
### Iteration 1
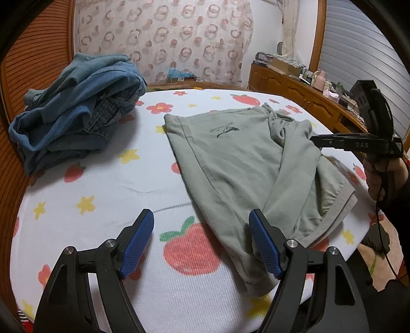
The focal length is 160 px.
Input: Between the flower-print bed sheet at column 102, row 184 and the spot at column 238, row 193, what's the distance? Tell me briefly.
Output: About 146 mm apart.

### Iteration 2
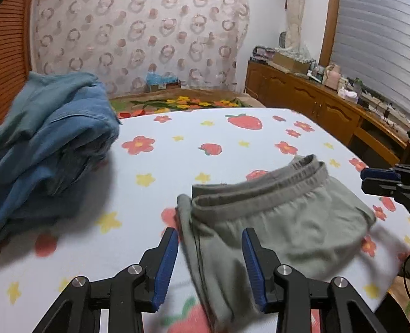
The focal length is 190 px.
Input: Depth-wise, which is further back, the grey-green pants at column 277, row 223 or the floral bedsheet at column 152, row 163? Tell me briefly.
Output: the floral bedsheet
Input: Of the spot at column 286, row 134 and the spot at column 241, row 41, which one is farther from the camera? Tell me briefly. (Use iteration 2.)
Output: The spot at column 241, row 41, I'd say.
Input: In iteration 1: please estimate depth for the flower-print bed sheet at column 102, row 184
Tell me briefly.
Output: 153 mm from the camera.
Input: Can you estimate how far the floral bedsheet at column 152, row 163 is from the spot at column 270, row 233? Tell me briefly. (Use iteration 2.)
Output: About 182 mm.
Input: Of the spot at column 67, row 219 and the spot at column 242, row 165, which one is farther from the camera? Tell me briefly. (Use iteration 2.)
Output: That would be the spot at column 242, row 165.
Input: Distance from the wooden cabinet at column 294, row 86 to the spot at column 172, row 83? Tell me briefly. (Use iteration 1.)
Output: It's about 1238 mm.
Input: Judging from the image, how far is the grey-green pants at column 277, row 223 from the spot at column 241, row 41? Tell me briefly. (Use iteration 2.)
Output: That's roughly 2294 mm.
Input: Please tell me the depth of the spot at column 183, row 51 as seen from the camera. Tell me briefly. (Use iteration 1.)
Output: Roughly 1539 mm.
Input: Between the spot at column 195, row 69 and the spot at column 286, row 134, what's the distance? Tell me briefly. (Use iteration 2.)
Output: 1882 mm
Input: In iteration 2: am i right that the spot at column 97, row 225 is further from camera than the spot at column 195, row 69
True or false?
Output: False.
